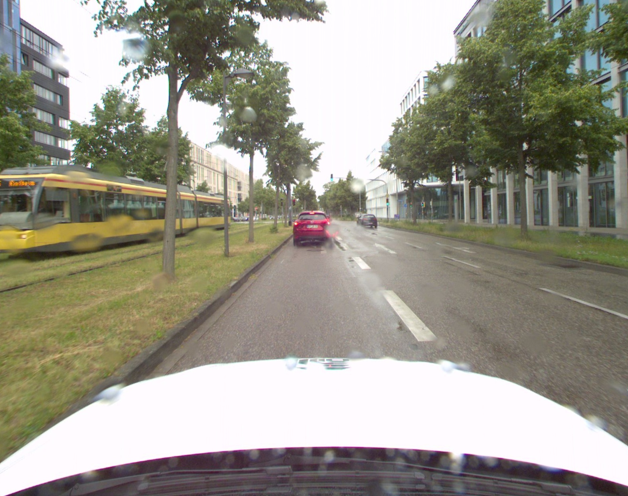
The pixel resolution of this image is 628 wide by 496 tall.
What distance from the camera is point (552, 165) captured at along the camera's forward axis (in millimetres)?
18654

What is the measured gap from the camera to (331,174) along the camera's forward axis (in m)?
46.8

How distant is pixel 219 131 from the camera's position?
48.1ft

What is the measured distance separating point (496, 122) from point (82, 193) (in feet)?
58.4

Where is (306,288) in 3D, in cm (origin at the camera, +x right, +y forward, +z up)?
(-15, 800, -79)

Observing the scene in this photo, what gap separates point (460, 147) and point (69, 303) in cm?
2475

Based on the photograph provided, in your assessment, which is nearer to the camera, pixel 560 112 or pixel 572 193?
pixel 560 112

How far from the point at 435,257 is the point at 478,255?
5.35 ft

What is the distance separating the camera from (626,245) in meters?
14.8

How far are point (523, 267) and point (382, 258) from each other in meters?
4.16

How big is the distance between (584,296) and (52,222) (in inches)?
609

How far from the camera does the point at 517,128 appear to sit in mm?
17347

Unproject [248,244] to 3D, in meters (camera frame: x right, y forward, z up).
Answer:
(-2.91, 17.26, 0.20)

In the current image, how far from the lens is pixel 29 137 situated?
18.2 meters

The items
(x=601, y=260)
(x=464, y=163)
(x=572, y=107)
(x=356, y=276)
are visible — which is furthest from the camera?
(x=464, y=163)

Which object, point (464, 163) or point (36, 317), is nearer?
point (36, 317)

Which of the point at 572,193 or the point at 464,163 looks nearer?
the point at 464,163

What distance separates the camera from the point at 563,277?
893 centimetres

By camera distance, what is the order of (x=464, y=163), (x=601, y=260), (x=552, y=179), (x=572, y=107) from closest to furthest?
(x=601, y=260)
(x=572, y=107)
(x=464, y=163)
(x=552, y=179)

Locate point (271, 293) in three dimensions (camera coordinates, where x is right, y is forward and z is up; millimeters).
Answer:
(-798, 7394, -823)

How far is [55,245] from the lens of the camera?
13630 millimetres

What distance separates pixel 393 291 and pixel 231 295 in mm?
3042

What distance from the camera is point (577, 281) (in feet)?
27.1
